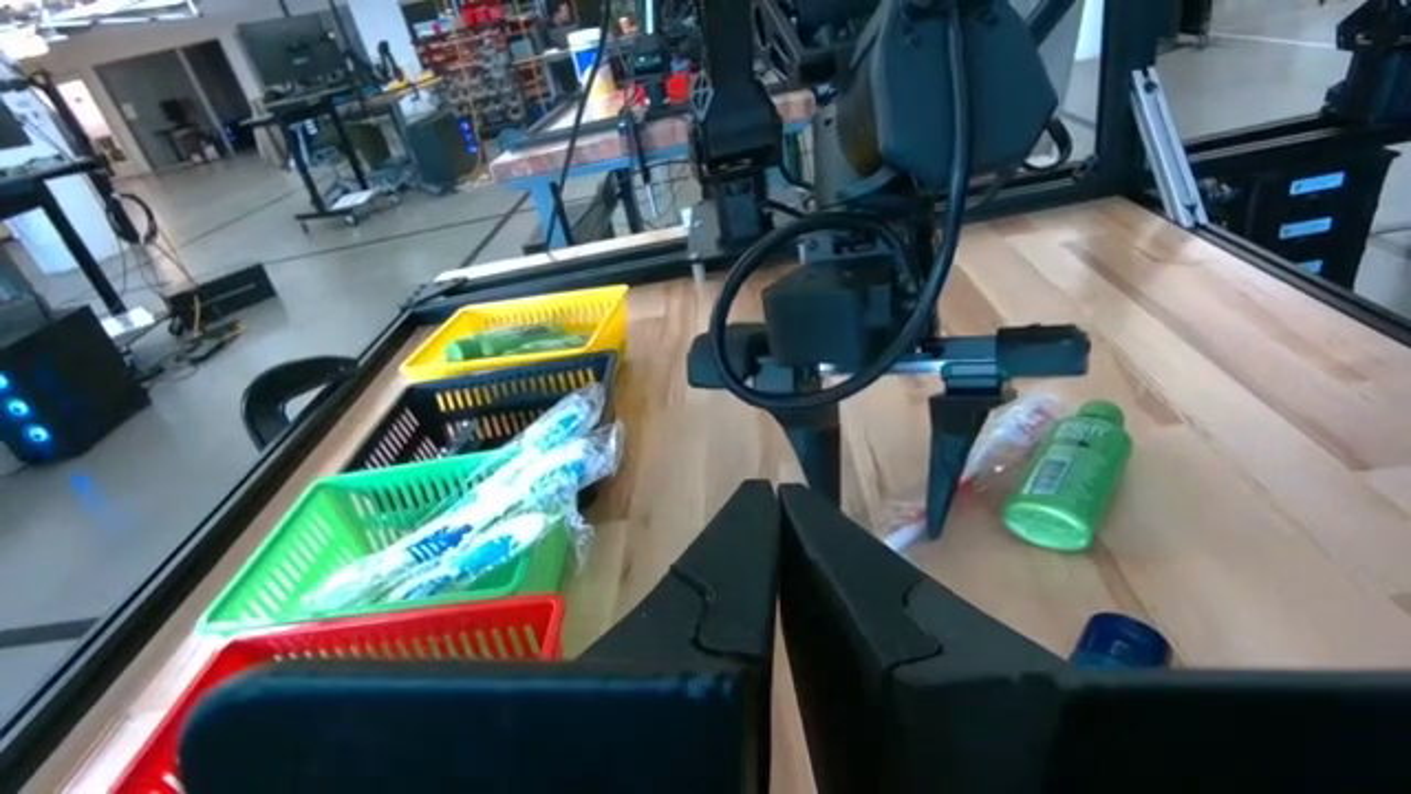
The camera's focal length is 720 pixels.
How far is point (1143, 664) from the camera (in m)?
0.238
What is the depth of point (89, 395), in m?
3.013
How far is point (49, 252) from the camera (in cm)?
360.9
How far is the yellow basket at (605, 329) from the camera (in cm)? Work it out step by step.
Actual span ≈ 15.6 cm
Opposite edges: (423, 343), (627, 322)
Apparent span = √((627 − 423)² + (343 − 322)²) = 205 px
Depth = focal length × actual span / apparent span = 720 × 15.6 / 205 = 54.8 cm
